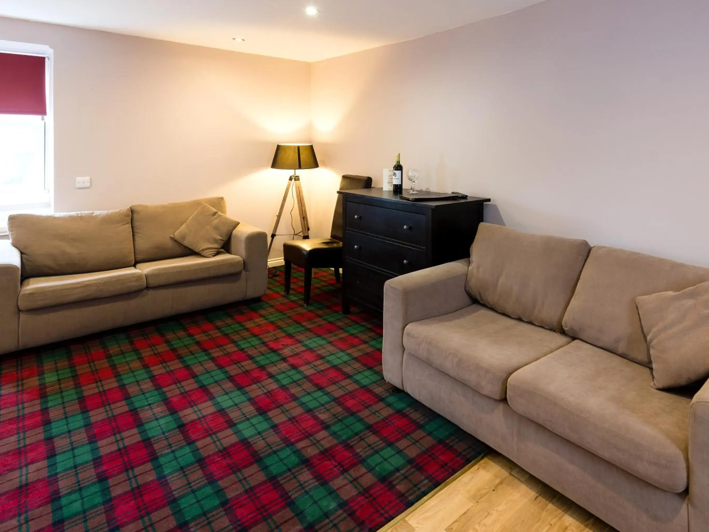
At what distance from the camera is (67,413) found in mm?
2625

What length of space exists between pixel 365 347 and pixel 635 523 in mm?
2039

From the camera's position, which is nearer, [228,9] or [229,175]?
[228,9]

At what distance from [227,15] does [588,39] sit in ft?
8.22

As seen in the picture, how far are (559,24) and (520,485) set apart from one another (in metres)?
2.72

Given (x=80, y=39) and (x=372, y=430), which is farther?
(x=80, y=39)

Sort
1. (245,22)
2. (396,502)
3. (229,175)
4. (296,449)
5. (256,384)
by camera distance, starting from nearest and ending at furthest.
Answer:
(396,502)
(296,449)
(256,384)
(245,22)
(229,175)

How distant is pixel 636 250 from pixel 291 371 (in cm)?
227

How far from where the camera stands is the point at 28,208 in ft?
13.9

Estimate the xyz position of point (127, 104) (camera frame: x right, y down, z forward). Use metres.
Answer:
(-2.07, -1.47, 4.28)

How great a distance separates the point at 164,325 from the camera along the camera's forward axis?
3891 mm

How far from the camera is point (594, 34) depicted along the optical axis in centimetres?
276

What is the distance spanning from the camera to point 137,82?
4297 millimetres

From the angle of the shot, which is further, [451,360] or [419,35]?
[419,35]

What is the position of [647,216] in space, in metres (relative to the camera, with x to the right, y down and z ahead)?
(1.69, -0.29, 2.64)

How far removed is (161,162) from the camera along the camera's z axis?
14.9 feet

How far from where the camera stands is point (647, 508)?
163 centimetres

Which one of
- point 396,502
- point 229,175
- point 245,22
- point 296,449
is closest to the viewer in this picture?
point 396,502

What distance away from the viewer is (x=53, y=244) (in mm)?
3636

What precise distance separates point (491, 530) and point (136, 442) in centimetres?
174

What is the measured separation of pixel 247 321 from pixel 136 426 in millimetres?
1536

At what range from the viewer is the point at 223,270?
4043mm

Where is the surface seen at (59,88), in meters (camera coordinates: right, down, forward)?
(-2.46, -1.48, 3.92)
